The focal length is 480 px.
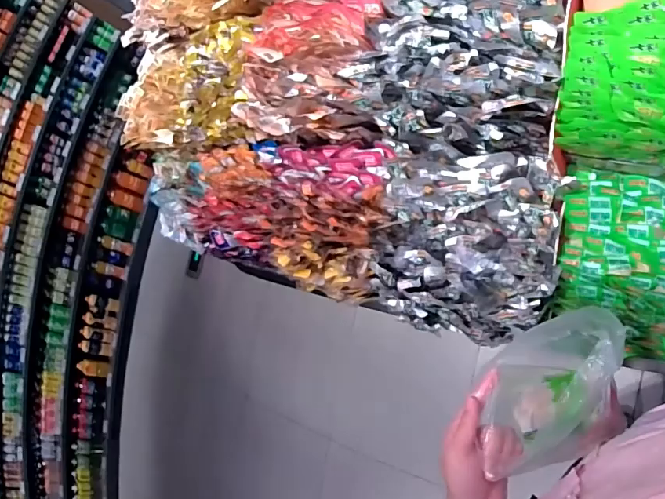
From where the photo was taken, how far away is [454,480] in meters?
0.44

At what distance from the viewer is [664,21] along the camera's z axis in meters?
0.44

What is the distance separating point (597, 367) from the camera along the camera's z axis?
1.582 feet

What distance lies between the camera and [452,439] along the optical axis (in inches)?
18.07

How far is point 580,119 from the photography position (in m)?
0.52

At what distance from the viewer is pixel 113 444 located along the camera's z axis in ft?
16.23

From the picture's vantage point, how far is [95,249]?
4754 millimetres

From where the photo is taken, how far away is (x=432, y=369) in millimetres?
1840
